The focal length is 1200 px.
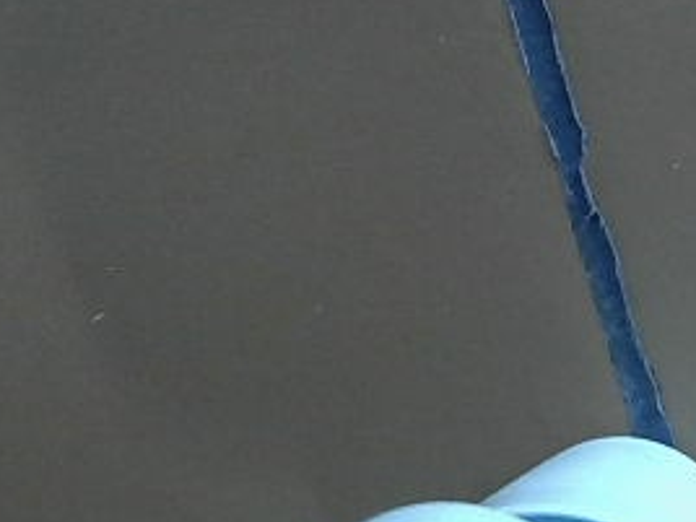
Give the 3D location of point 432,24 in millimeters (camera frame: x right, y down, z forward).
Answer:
(20, -58, 293)

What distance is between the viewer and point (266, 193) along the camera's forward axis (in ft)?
1.034

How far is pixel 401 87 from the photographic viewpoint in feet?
0.978

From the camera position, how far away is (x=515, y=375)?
297 mm

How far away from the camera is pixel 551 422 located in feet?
0.967

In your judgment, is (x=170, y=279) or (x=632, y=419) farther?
(x=170, y=279)

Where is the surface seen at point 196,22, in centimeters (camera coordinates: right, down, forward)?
(-3.8, -6.1, 31.6)

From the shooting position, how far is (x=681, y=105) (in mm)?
273

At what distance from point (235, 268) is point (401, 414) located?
0.058 meters

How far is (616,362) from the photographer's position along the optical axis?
28.7 centimetres

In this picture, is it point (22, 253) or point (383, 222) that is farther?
point (22, 253)

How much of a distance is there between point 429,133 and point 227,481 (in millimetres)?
109

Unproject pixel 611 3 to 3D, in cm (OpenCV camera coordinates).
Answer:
(6.2, -6.1, 27.6)

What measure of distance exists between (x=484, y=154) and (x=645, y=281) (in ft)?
0.164

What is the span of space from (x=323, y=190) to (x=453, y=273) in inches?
1.56

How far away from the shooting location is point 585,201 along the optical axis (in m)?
0.284

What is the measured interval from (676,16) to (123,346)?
0.558ft

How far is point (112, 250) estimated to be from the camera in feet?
1.096

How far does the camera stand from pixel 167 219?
12.86 inches

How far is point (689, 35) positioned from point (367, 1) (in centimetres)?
8.0
